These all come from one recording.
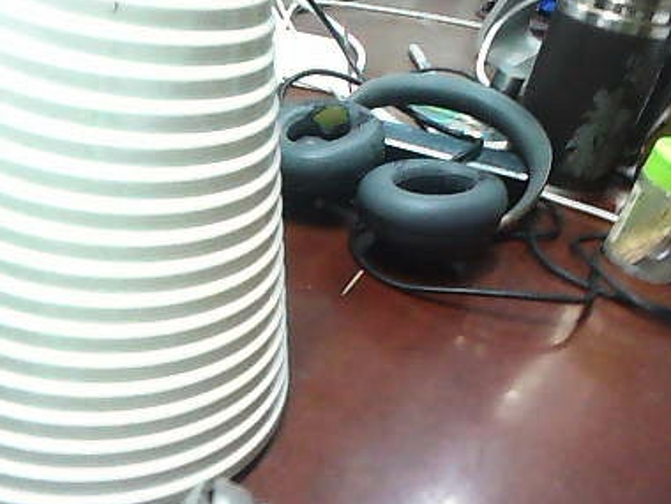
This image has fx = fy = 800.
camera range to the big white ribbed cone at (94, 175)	231 mm
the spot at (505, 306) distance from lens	453 mm
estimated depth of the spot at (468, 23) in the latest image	1092 mm
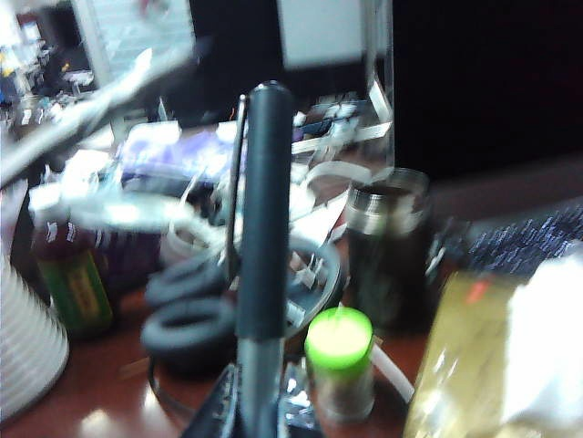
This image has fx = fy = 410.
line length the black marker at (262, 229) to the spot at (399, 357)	349 mm
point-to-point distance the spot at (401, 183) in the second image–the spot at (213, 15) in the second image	659 mm
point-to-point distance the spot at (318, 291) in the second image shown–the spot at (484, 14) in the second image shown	323 mm
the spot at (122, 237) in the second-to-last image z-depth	240 mm
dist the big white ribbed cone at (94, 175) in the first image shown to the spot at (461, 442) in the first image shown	197 mm
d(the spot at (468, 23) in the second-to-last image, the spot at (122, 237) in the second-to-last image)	938 mm
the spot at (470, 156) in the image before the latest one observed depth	554 mm
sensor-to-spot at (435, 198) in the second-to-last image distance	434 mm
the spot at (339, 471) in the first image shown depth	316 mm
